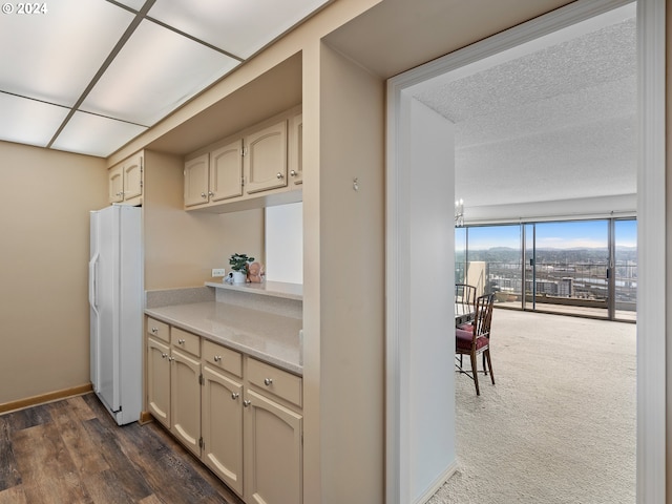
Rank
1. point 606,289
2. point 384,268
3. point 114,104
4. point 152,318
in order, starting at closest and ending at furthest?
1. point 384,268
2. point 114,104
3. point 152,318
4. point 606,289

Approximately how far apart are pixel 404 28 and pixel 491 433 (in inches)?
108

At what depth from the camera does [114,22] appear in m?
1.40

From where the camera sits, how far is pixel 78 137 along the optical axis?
2768 millimetres

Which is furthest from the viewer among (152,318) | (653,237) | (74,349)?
(74,349)

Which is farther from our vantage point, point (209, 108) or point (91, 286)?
point (91, 286)

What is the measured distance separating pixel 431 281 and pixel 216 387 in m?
1.36

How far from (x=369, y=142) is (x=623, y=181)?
5589 millimetres

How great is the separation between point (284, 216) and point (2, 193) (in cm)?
236

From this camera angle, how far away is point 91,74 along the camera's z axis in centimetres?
180

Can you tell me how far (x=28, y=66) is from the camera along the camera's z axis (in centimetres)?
173

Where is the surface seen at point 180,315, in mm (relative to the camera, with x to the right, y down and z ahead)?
(-1121, 457, 2500)

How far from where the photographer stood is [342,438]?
146 centimetres

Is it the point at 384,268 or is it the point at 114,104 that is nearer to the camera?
the point at 384,268

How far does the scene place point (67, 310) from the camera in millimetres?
3199

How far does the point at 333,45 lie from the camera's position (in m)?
1.40

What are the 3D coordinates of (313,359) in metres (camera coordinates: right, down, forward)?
(-0.09, 0.43, 1.39)

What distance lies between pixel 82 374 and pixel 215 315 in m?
1.83

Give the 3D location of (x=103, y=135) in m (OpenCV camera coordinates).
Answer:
(-1.83, -0.91, 2.74)

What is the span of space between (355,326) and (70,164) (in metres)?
3.25

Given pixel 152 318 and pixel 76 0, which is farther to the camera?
pixel 152 318

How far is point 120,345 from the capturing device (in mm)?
2666

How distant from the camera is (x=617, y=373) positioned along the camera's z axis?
3.97 metres
